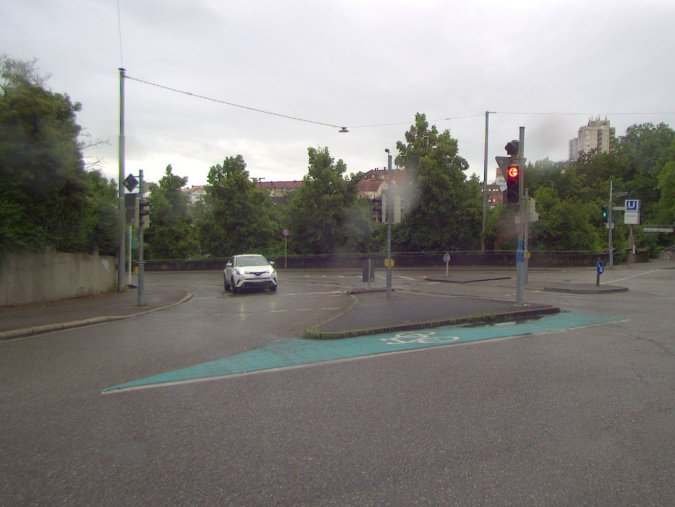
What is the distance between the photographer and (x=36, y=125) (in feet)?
45.3

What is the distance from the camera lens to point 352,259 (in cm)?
3729

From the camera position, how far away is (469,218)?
32494 millimetres

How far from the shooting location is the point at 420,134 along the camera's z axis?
116 ft

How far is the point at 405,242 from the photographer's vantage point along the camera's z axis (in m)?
36.1

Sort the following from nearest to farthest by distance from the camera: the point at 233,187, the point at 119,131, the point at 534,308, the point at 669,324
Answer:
the point at 669,324, the point at 534,308, the point at 119,131, the point at 233,187

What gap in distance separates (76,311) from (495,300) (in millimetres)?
10216

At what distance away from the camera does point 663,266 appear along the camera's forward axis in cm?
2193

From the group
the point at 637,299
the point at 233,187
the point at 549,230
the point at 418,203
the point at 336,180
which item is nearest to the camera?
the point at 637,299

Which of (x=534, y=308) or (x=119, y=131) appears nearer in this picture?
(x=534, y=308)

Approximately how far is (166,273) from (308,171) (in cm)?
1320

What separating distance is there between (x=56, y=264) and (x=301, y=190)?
2466cm

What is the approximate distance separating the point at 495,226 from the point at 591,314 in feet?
69.5

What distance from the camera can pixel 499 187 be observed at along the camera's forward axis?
11517 millimetres

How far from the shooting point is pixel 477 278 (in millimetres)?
20029

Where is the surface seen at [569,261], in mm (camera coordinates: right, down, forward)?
(13427, 443, 28388)

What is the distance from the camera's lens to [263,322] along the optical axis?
10366mm

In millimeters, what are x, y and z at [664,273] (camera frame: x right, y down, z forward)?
(13062, 776, 19452)

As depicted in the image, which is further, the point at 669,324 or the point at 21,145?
the point at 21,145

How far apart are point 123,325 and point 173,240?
4050cm

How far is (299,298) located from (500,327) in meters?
7.31

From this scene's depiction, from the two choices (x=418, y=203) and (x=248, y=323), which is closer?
(x=248, y=323)

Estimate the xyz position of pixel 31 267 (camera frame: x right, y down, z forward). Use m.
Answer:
(-9.00, 0.39, 15.32)
